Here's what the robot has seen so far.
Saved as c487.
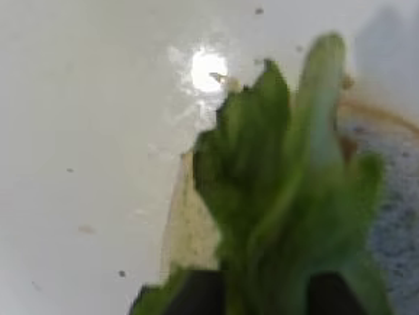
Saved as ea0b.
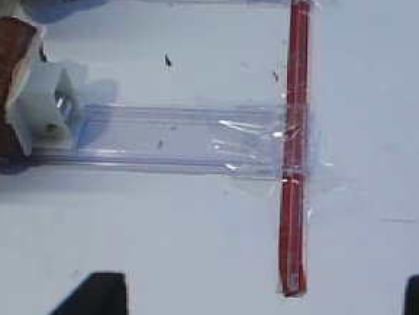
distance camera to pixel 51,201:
13.1 inches
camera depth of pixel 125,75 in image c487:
7.8 inches
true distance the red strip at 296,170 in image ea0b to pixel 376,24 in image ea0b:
4.1 inches
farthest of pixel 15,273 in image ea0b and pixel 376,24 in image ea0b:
pixel 376,24 in image ea0b
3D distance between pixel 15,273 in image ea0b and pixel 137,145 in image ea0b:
3.1 inches
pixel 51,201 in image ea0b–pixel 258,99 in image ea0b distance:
4.4 inches
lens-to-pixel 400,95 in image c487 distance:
7.0 inches
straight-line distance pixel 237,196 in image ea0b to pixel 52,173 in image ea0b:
3.5 inches
